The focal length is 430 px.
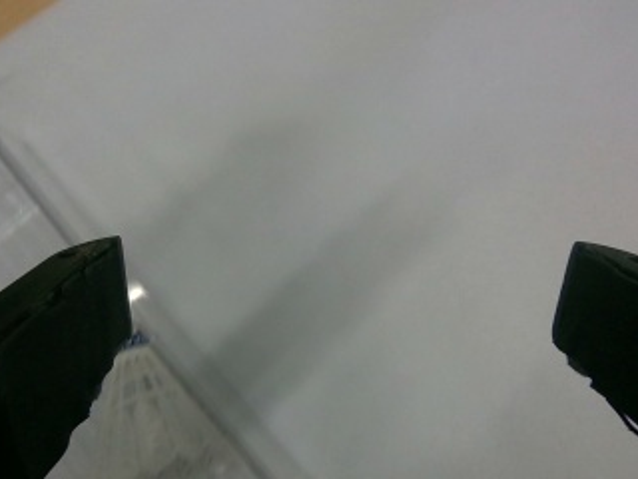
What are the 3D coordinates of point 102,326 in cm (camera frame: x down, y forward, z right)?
(1.6, 7.7, -3.9)

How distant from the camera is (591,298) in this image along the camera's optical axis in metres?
0.08

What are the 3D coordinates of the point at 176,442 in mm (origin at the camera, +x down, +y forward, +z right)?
(95, 199, -67)

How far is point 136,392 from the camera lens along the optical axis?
0.20 m

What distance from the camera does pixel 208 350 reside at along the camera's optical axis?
0.693 ft

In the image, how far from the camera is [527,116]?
0.26 meters

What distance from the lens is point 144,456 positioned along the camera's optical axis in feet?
0.65

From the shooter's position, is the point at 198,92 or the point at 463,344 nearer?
the point at 463,344

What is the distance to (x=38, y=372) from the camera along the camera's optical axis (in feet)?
0.20

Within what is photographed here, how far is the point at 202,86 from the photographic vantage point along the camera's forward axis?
0.25 metres

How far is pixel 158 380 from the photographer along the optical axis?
206mm

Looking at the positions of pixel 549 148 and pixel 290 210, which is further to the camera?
pixel 549 148

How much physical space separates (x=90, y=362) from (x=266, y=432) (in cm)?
14.9

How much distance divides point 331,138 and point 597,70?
0.556ft

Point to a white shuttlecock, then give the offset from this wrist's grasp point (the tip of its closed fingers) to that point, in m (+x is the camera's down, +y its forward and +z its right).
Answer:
(140, 398), offset (0.069, 0.090, -0.091)

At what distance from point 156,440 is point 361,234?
0.466 feet

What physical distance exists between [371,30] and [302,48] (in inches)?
1.76

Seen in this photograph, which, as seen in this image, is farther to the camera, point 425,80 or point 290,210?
point 425,80
